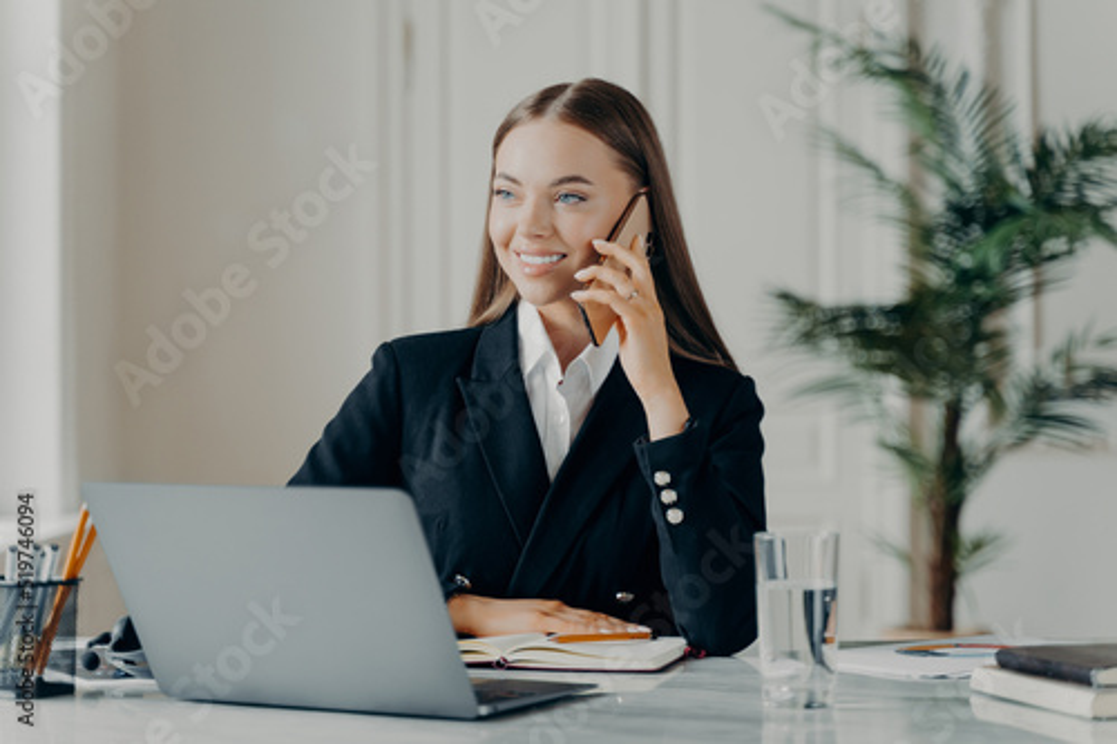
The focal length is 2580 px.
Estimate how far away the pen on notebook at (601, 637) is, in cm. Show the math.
Edges: (550, 640), (652, 634)
True span: about 10.8 cm
Span in pixels = sqrt((652 - 550)^2 + (640 - 634)^2) = 102 px
Depth = focal length * true span / span in pixels = 2580 * 10.8 / 102 = 273.2 cm
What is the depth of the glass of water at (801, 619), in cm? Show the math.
Edges: (795, 530), (795, 708)
True span: about 16.3 cm
Span in pixels = 708 - 530 = 178 px
Depth = focal length * true span / span in pixels = 2580 * 16.3 / 178 = 236.3 cm
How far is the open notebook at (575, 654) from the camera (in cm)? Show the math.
Edges: (459, 651), (685, 656)
True span: about 23.2 cm
Span in pixels = sqrt((685 - 459)^2 + (656 - 651)^2) = 226 px
Depth = focal length * true span / span in pixels = 2580 * 23.2 / 226 = 264.8 cm
